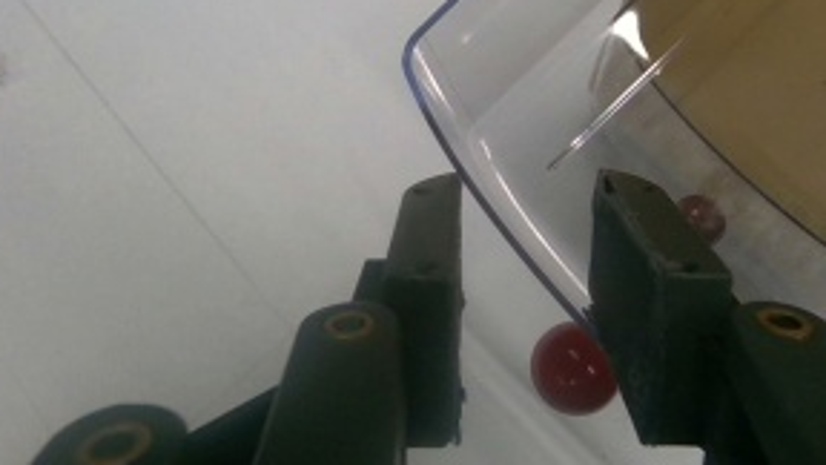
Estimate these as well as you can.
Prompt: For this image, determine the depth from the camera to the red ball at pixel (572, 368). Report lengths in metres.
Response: Depth: 0.094 m.

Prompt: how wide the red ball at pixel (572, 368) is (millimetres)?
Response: 14 mm

